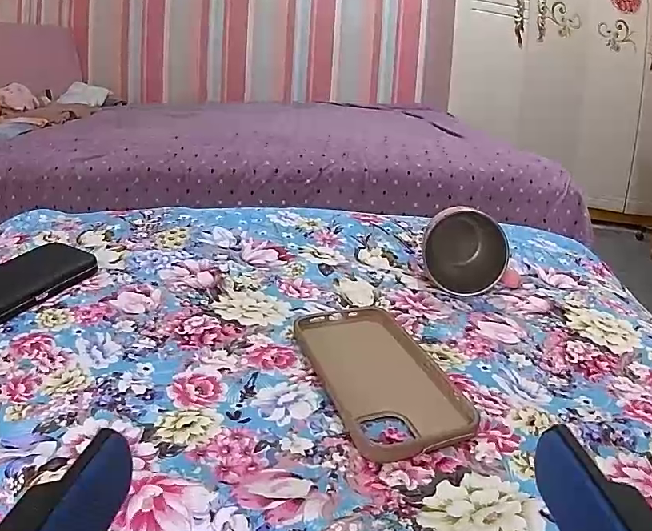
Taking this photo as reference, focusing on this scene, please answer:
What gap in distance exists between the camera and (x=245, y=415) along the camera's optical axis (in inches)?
10.67

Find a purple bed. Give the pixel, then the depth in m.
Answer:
(235, 162), 1.102 m

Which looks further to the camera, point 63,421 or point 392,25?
point 392,25

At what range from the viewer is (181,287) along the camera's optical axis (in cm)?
41.4

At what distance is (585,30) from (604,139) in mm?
628

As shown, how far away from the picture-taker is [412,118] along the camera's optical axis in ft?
6.558

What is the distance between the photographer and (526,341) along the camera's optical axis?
14.13 inches

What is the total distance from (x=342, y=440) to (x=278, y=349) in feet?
0.328

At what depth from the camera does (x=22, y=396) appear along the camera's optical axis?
266 millimetres

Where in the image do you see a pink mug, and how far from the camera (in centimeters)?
[465, 263], 45.8 centimeters

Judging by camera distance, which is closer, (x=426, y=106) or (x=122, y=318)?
(x=122, y=318)

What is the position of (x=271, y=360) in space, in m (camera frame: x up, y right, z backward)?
(-0.064, -0.037, -0.327)

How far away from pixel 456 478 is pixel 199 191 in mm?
967

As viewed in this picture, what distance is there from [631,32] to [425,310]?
2802 millimetres

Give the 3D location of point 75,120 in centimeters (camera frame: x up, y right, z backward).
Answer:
(65.9, -111.1, -194.3)

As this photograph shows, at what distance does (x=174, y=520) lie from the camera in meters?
0.192

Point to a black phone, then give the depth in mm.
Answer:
(17, 287), 370 mm

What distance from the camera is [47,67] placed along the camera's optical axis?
2.302 m

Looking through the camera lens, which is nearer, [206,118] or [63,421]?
[63,421]

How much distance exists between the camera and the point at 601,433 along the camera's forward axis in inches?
9.97

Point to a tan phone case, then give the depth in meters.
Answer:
(383, 383), 0.305 meters
